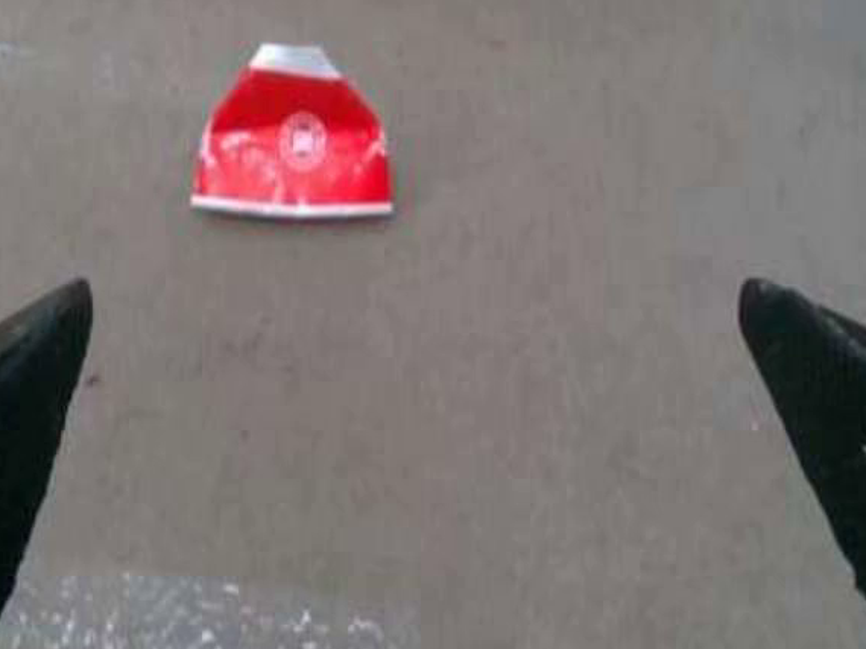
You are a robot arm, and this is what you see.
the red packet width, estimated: 6 inches
